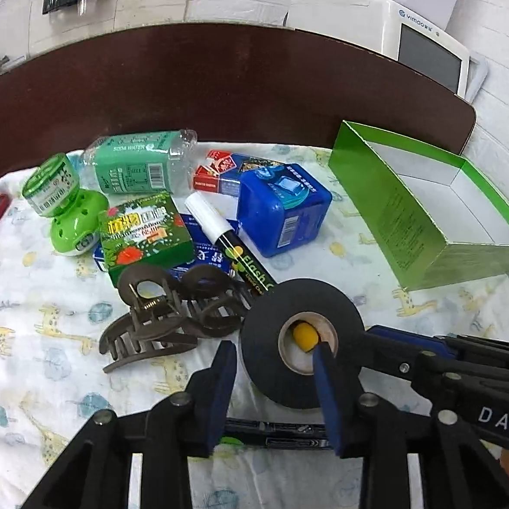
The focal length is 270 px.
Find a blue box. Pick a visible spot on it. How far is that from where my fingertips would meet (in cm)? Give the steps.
Where the fingertips would meet: at (278, 351), depth ≈ 13.1 cm
Blue box: at (283, 205), depth ≈ 17.6 cm
Forward = object depth - fingertip depth = 17.6 - 13.1 = 4.5 cm
Right of the fingertips ≈ 0.3 cm
Down from the fingertips ≈ -8.7 cm
Total distance = √(forward² + right² + down²) = √(4.5² + 0.3² + (-8.7)²) = 9.8 cm
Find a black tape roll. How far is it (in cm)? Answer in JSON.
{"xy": [290, 298], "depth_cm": 14.9}
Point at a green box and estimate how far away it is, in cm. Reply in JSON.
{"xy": [143, 230], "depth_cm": 16.1}
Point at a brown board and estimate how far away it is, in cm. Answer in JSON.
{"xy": [225, 81], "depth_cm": 21.6}
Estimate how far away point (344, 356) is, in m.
0.14
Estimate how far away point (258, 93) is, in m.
0.24
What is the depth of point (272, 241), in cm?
19.9
